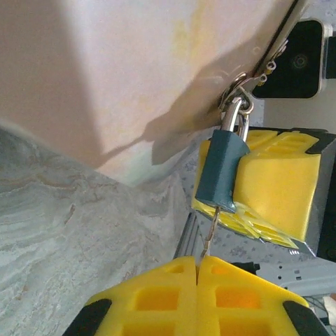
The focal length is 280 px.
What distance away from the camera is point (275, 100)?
165mm

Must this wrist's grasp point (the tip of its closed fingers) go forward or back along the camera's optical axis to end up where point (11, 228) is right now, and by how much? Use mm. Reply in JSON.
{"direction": "forward", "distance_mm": 110}

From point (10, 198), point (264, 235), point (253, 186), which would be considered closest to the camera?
point (253, 186)

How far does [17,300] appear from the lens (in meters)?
0.193

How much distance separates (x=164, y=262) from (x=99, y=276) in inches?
8.02

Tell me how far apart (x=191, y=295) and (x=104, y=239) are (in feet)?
0.865

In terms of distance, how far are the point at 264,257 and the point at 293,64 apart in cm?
76.1

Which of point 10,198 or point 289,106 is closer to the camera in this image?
point 289,106

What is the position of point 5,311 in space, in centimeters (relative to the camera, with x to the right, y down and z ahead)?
(-10.4, 9.2, 18.4)

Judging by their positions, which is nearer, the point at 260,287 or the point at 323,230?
the point at 260,287

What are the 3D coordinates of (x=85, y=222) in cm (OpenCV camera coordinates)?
(-8.3, 5.5, 28.6)

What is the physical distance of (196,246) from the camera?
0.735 metres

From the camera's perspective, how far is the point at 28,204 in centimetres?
22.2

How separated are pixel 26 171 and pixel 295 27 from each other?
8.44 inches

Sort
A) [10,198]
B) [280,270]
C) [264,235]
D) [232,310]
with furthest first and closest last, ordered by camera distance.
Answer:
1. [280,270]
2. [10,198]
3. [264,235]
4. [232,310]

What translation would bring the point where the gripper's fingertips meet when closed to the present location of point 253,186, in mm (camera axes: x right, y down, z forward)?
(20, -29, 1)

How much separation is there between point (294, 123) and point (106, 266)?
242 mm

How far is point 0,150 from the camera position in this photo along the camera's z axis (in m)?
0.208

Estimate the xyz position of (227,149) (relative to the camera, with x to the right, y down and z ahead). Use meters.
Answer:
(0.020, -0.006, 0.091)

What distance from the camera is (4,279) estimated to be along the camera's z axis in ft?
0.617

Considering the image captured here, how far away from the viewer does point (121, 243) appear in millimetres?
350

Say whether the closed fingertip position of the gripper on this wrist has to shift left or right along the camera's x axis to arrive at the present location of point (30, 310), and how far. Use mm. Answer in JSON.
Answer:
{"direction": "left", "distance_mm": 106}

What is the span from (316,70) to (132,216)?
1.015 ft

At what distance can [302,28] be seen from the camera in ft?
0.453

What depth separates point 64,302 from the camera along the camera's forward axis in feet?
0.763

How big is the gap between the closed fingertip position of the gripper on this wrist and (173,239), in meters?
0.473

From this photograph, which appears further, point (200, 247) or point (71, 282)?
point (200, 247)
